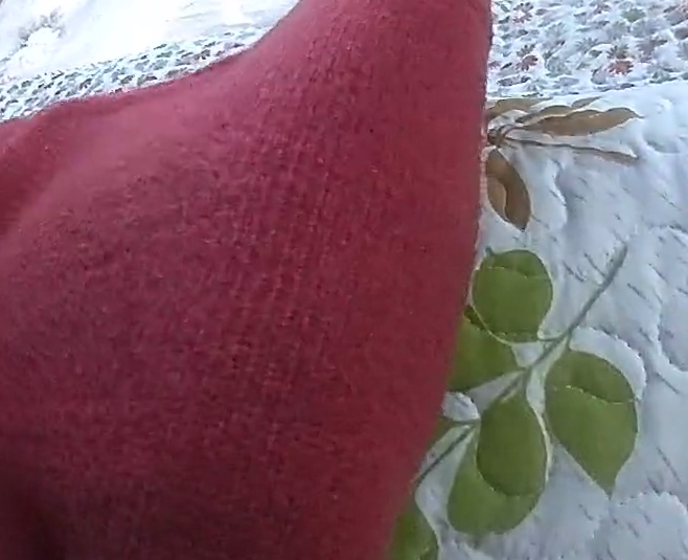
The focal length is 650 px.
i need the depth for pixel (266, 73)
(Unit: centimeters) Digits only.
12.3
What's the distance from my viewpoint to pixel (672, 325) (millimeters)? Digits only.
138
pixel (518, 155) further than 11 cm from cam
Yes
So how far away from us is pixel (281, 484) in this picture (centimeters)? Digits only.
8.8
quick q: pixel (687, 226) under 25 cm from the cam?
Yes
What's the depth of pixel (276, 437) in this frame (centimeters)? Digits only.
9.1
